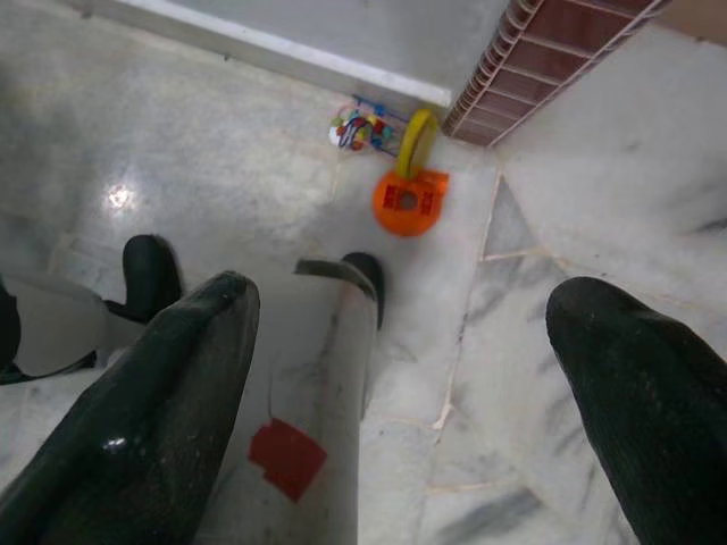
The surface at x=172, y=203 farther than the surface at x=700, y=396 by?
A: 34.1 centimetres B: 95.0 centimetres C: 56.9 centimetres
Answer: C
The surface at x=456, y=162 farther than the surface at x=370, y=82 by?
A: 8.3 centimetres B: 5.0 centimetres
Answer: A
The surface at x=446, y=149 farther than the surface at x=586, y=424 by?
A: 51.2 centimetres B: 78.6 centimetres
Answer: A
